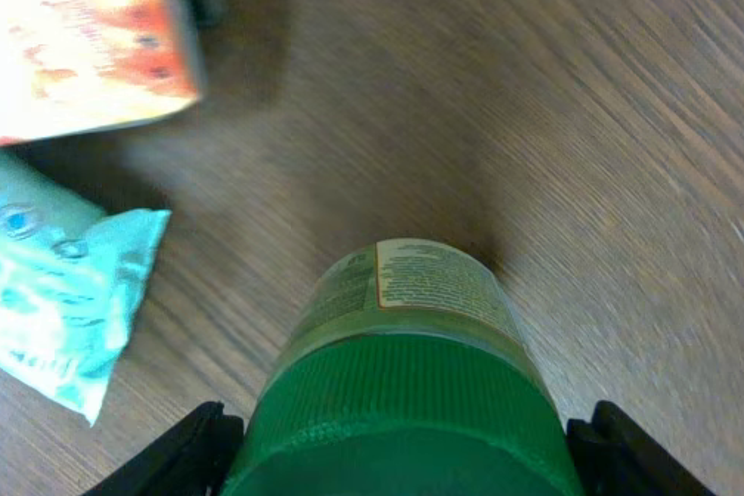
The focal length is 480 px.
| left or right the green packet | left |
| depth to the green packet | 14.5 centimeters |
| gap fingertips the ribbed green plastic lid | 3.0 centimeters |
